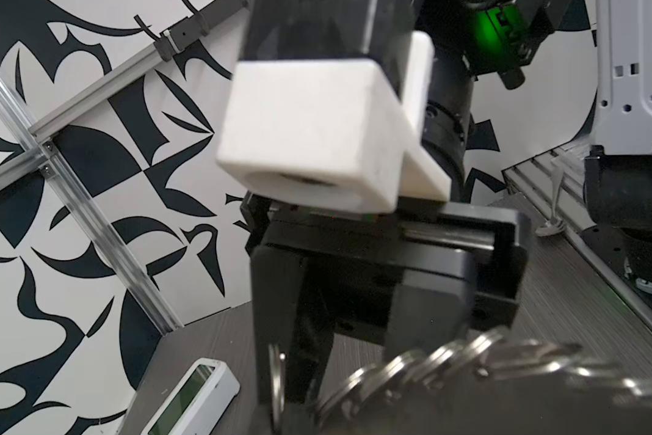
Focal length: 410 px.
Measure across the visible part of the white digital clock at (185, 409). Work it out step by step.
Physical size ≈ 7.6 cm
Opposite edges: (168, 396), (211, 429)
Size in the image = √((211 - 168)² + (429 - 396)²) = 54 px
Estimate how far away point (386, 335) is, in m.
0.127
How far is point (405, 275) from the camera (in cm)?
13.2
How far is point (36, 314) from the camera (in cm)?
65.9
